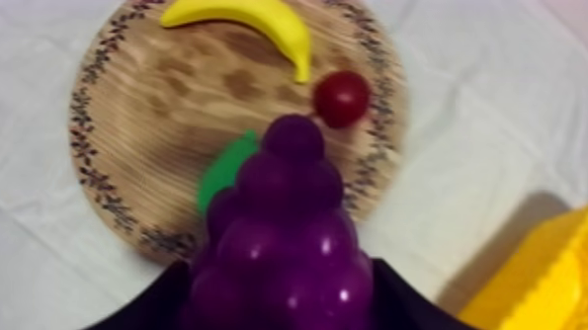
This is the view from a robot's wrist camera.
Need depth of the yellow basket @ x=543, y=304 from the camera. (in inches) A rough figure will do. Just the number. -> 13
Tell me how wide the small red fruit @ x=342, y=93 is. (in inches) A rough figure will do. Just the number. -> 2
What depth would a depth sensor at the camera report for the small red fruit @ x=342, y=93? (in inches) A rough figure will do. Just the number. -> 11
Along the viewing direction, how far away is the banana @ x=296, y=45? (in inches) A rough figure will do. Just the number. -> 12
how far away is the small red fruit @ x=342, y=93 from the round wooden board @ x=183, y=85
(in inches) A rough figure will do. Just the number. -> 5
